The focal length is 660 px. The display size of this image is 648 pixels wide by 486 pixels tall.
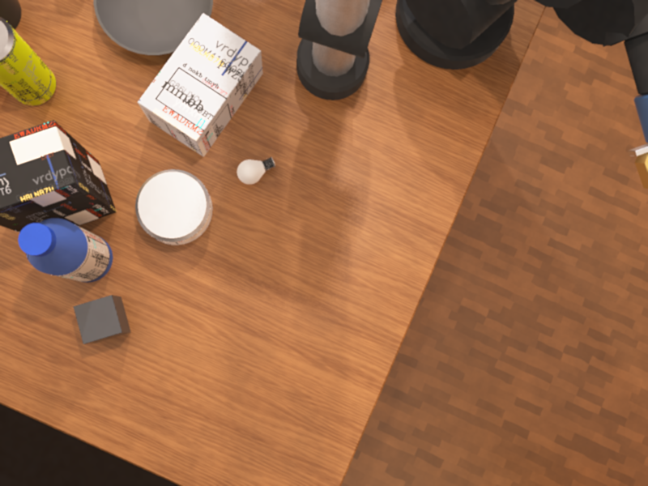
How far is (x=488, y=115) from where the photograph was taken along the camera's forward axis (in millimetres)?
826

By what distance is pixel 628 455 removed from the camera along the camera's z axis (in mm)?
1689

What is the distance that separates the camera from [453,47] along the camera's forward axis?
2.512 feet

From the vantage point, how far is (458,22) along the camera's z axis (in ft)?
2.359

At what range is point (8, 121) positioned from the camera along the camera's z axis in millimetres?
788

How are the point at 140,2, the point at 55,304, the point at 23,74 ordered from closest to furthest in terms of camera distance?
the point at 23,74 < the point at 55,304 < the point at 140,2

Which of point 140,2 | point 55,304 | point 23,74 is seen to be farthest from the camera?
point 140,2

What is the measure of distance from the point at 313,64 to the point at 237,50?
9.4cm

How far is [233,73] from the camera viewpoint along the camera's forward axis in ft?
2.430

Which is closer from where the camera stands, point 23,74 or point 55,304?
point 23,74

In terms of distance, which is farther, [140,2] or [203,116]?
[140,2]

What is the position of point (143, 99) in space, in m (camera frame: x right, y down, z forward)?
(-0.200, -0.160, 0.731)

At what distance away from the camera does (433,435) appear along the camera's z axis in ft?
5.465

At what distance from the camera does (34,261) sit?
2.095ft

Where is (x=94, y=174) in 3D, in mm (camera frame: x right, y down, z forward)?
(-255, -76, 731)

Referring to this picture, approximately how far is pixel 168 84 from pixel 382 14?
0.955 feet

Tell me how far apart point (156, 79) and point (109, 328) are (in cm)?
28.1

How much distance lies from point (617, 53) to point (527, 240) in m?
0.595

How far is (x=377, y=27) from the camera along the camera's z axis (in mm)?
832

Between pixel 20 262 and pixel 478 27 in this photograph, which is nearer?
pixel 478 27

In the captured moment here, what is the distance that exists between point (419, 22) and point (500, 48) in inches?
4.89

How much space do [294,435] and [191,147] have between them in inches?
14.18

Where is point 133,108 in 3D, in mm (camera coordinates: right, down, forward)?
(-232, -164, 800)
